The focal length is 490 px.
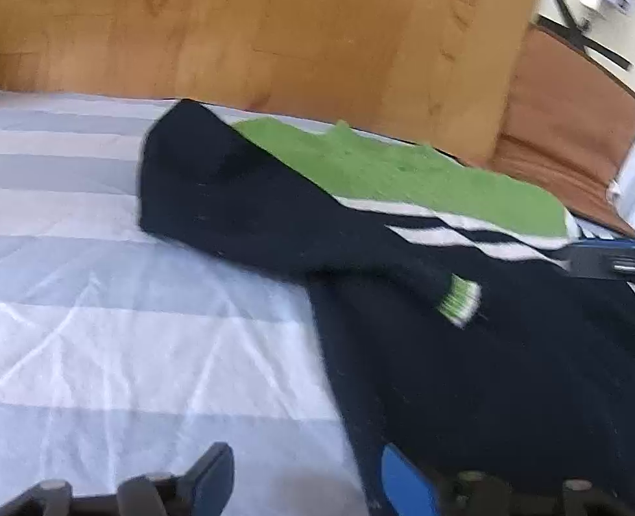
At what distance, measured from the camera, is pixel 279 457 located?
0.563ft

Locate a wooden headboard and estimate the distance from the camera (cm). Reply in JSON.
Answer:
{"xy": [239, 6], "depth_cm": 49.8}

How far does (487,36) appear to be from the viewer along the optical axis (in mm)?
584

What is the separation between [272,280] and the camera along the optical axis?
0.262 meters

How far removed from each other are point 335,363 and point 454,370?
60 mm

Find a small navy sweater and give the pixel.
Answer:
[498, 363]

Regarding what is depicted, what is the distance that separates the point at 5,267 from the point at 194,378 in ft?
0.393

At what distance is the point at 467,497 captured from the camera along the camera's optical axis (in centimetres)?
8.8

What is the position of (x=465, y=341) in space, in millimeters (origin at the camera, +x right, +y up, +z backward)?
(79, -43, -247)

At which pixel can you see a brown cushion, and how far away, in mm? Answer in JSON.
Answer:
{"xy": [569, 122], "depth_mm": 685}

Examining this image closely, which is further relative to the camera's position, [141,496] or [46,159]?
[46,159]

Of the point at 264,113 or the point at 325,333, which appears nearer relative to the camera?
the point at 325,333

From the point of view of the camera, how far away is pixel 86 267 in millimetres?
227

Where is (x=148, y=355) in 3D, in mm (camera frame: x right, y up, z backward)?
(-72, -40, -193)

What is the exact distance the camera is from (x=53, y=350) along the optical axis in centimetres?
17.9

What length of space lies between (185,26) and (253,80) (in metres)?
0.107

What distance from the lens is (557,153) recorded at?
27.81 inches

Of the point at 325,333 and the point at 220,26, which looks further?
the point at 220,26

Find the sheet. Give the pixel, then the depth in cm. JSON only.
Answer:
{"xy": [44, 317], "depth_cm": 19.1}

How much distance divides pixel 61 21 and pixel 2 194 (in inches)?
11.93

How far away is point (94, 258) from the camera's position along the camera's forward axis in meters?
0.235
